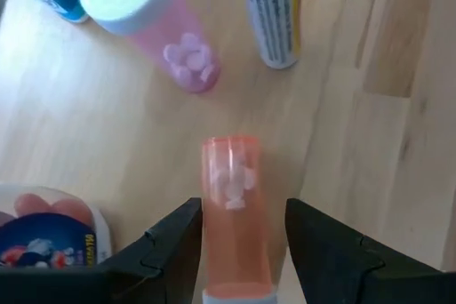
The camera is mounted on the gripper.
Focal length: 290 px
Measure the sideways offset of the pink bottle seen at [170, 40] from the jaws. Measure in m.
left 0.028 metres

alignment move for the yellow-labelled bottle seen at [275, 32], in m?
right 0.007 metres, up 0.063 metres

How far in the gripper's pointing direction does the pink bottle seen at [170, 40] lie beyond the fingertips, in m?
0.006 metres

how far forward must the claw go to be level with the yellow-labelled bottle seen at [275, 32]
Measure in m.
0.007 metres

Check whether the squat jar sits less than 0.03 metres away from the jaw tips.
no

Side offset from my fingertips to the orange bottle seen at [235, 221], in m?
left 0.006 metres

